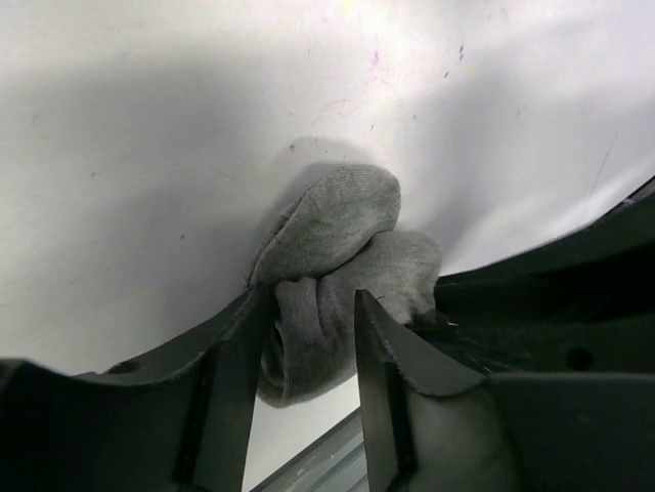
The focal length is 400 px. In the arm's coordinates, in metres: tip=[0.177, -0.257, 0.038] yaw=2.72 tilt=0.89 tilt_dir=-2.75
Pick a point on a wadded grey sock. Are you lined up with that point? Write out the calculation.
Wadded grey sock: pixel (343, 242)
Spot straight below the gripper: (296, 289)
Gap right in the image: about 0.030 m
Gap up in the image: about 0.012 m
Image right, in the arm's axes = (cos(yaw), sin(yaw)) = (cos(2.72), sin(2.72)) = (-0.912, 0.409)
Image up, in the arm's axes = (-sin(yaw), cos(yaw)) = (-0.409, -0.912)
Move = gap right * image right + gap up * image up = 0.030 * (-0.912, 0.409) + 0.012 * (-0.409, -0.912) = (-0.032, 0.001) m
New position = tip + move = (0.177, -0.257) + (-0.032, 0.001) = (0.145, -0.256) m
Distance to move = sqrt((-0.032)^2 + 0.001^2) = 0.032 m
Lined up (within 0.02 m)? 0.032 >= 0.02, so no
